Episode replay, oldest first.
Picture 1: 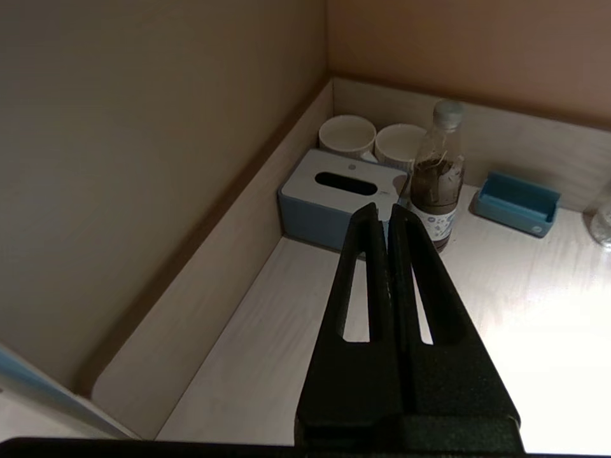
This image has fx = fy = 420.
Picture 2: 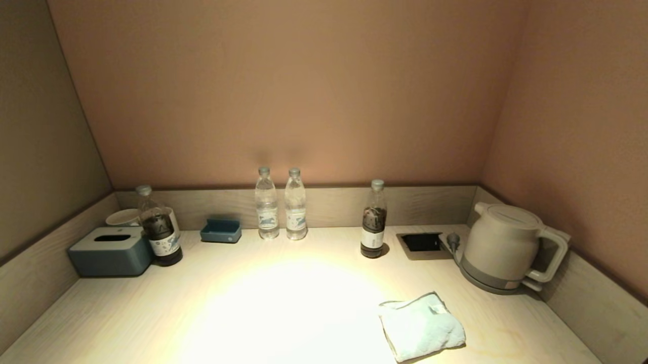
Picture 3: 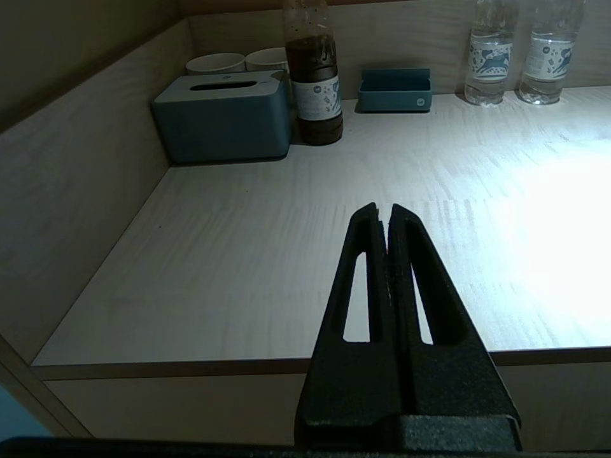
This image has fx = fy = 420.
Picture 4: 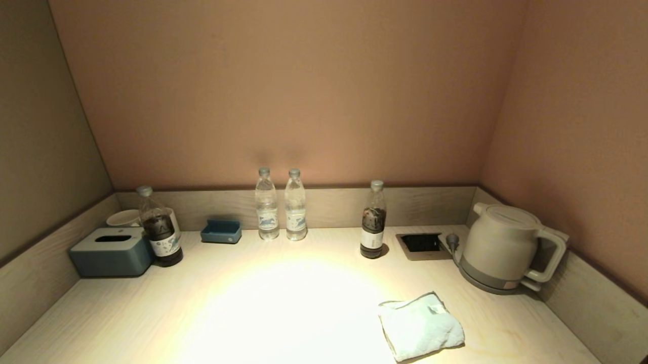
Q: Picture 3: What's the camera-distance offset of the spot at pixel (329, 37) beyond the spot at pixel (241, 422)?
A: Approximately 5.8 inches
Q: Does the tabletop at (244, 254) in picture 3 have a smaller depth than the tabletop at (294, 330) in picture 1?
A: Yep
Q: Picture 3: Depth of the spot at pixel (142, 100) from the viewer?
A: Approximately 20.7 inches
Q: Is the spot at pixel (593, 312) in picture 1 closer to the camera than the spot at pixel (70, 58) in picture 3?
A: Nope
